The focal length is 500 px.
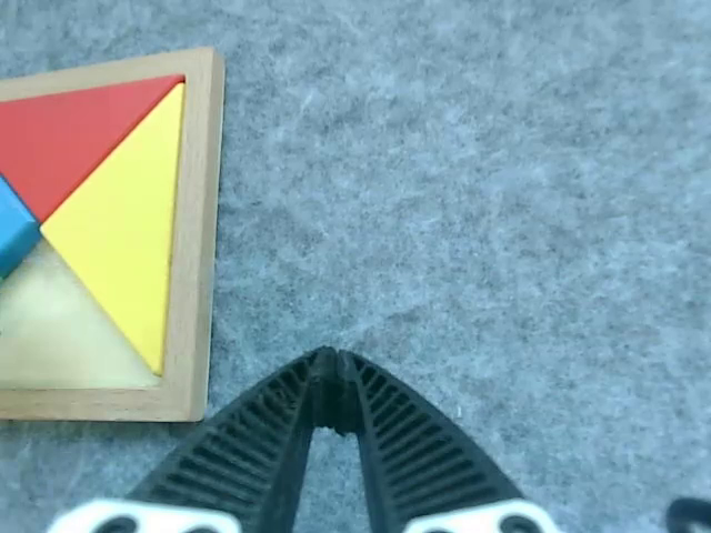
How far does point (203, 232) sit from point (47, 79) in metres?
0.09

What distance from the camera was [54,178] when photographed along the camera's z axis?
16.7cm

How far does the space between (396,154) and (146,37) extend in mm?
107

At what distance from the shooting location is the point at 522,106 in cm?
14.8

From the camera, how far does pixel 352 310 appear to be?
0.15m

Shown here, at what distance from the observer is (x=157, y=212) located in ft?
0.51

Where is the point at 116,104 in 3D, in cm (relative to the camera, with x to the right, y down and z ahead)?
(-8.4, -5.4, 16.8)

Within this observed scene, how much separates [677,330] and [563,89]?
0.07 metres

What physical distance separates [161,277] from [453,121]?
0.10 meters

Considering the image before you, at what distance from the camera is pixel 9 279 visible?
0.17 meters

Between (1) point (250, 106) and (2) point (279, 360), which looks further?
(1) point (250, 106)

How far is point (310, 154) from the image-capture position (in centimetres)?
15.9

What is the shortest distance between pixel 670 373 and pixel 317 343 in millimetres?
93

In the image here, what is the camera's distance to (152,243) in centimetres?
15.4

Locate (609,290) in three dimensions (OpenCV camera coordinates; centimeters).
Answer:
(6.4, 0.6, 13.3)

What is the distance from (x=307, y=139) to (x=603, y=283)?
9.8 cm

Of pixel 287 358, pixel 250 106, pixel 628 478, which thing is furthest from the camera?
pixel 250 106

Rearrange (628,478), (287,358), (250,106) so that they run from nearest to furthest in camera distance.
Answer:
(628,478) → (287,358) → (250,106)

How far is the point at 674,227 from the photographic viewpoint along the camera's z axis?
0.13 meters

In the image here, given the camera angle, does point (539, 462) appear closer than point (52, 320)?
Yes

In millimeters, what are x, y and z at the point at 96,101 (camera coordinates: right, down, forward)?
(-92, -56, 170)

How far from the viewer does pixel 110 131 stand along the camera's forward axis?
166 millimetres
